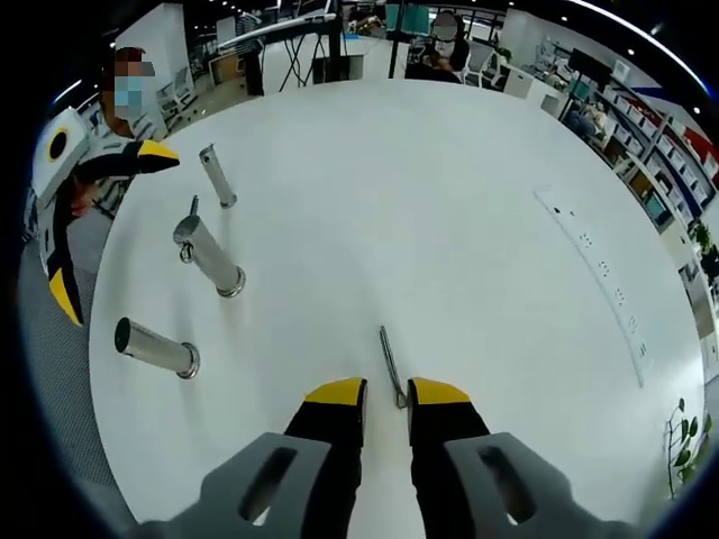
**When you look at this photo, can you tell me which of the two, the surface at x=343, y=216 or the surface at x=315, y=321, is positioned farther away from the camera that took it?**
The surface at x=343, y=216

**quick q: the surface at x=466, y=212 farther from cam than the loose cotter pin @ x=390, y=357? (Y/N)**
Y

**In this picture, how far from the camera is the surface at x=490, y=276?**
0.170 meters

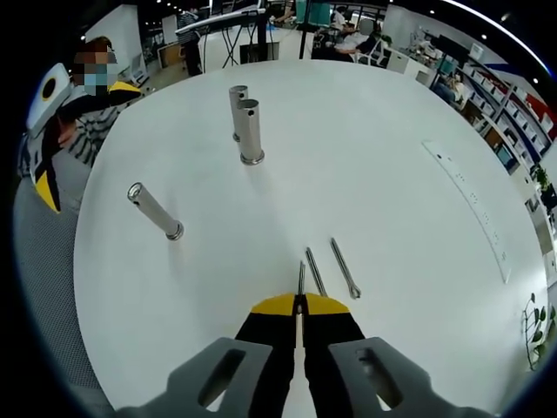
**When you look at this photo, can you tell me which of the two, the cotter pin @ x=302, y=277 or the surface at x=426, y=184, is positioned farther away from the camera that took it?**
The surface at x=426, y=184

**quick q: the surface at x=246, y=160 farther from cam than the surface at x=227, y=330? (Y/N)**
Y

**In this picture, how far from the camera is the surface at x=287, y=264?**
0.136 meters

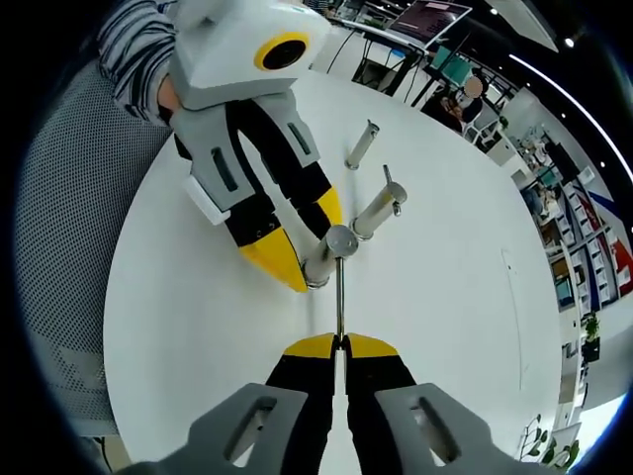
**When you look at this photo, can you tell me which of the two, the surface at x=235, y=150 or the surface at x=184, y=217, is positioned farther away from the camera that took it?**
The surface at x=184, y=217

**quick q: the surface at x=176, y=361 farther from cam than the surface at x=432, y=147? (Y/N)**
N

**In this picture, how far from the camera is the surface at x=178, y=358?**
0.103 meters

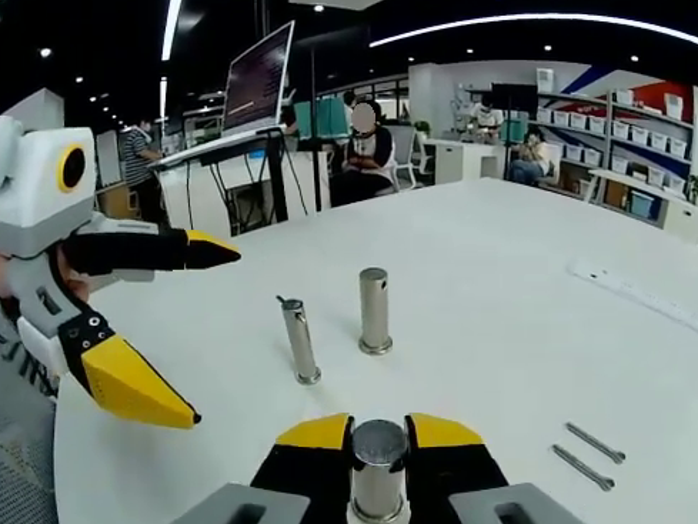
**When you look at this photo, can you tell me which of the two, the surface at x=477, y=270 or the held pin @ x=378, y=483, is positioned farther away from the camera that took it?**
The surface at x=477, y=270

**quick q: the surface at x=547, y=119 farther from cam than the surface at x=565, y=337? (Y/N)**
Y

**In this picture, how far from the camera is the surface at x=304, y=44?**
1.540 meters

